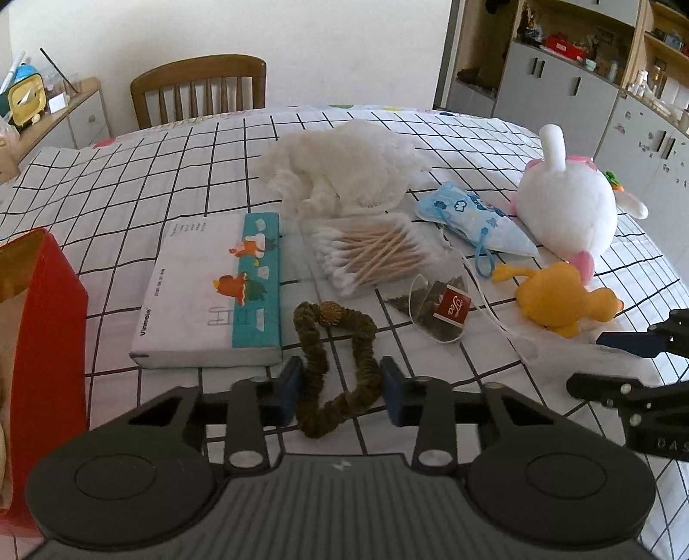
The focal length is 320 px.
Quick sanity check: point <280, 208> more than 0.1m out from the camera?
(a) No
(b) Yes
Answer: (b) Yes
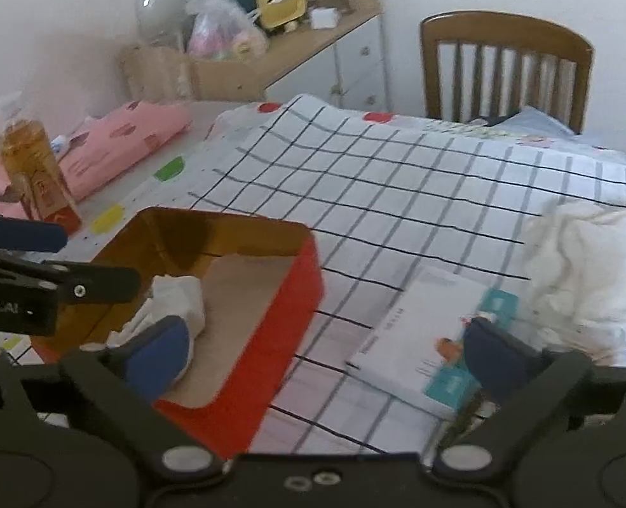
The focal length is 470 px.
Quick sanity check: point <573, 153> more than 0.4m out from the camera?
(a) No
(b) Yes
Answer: (b) Yes
